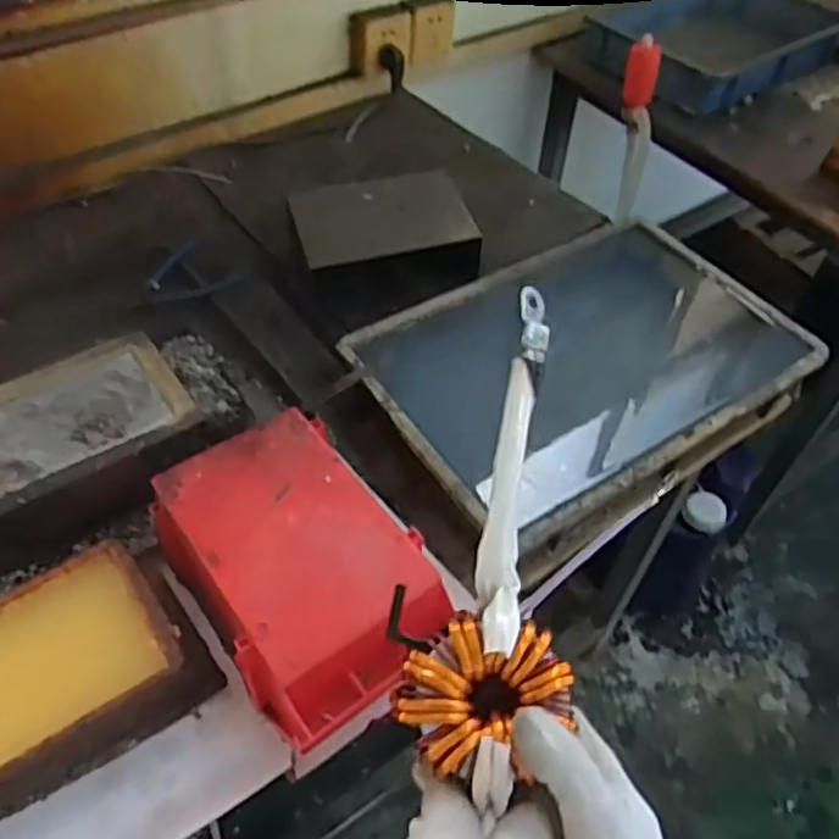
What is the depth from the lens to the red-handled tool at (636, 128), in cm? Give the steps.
Edges: (646, 33), (621, 225)
Actual size across the line of sight ≈ 32.3 cm
Size in pixels = sqrt((646 - 621)^2 + (225 - 33)^2) = 194 px
Focal length ≈ 750 px
Distance from the camera = focal length * actual size / size in pixels = 750 * 32.3 / 194 = 124.9 cm
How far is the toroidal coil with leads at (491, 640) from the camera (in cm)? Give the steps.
Edges: (533, 287), (487, 833)
Actual size across the line of sight ≈ 32.4 cm
Size in pixels = sqrt((533 - 487)^2 + (833 - 287)^2) = 548 px
Distance from the camera = focal length * actual size / size in pixels = 750 * 32.4 / 548 = 44.3 cm
